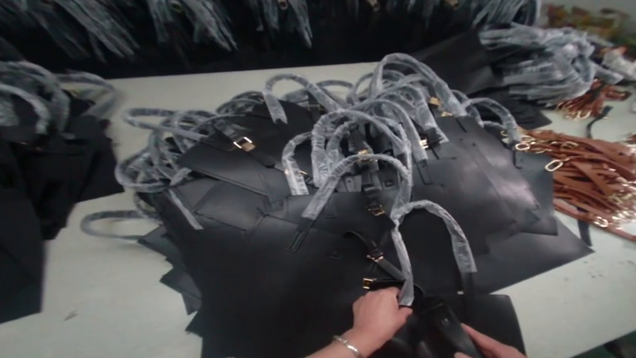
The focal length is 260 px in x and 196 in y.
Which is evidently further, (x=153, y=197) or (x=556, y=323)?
(x=153, y=197)

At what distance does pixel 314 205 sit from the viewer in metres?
0.50

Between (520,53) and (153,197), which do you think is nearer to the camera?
(153,197)

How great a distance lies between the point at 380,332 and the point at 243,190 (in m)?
0.41

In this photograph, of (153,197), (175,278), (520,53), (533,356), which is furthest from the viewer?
(520,53)

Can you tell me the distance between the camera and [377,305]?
36.0 cm

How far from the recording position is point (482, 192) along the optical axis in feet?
1.71

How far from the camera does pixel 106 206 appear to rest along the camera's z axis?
0.62 m

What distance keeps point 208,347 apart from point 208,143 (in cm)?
48.4

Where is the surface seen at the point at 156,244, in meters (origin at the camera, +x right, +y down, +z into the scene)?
(-0.288, 0.165, 0.532)

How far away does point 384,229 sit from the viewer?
0.50 meters

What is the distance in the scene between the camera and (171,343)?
0.42m

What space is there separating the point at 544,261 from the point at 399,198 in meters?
0.36

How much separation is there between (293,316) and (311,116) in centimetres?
58.3

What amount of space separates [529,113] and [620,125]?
333 mm

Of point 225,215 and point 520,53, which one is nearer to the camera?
point 225,215

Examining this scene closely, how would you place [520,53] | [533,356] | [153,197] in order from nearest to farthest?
[533,356] < [153,197] < [520,53]

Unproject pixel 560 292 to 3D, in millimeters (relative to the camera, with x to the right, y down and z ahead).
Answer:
(467, 290, 382)

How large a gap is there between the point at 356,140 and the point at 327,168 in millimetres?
134

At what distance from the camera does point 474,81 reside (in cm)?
74.8

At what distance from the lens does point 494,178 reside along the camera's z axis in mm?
535

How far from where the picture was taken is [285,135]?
64.2 cm

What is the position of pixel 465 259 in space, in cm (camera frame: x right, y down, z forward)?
(27.8, 20.2, 42.5)
